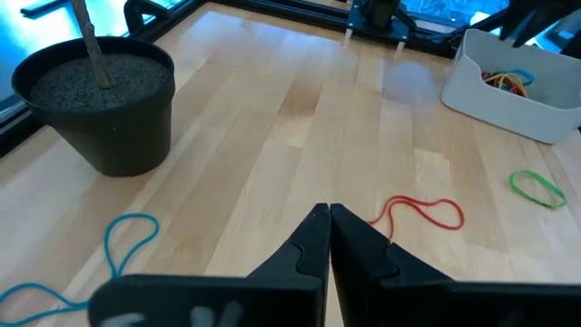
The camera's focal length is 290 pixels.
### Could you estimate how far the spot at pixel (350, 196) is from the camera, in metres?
around 0.321 m

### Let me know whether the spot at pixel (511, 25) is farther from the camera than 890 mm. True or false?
false

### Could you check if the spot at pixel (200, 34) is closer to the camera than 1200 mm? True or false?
true

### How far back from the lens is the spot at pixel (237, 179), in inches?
around 12.5 in

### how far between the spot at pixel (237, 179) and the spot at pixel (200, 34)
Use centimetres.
around 33.9 cm

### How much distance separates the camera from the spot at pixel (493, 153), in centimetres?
around 40.7 cm

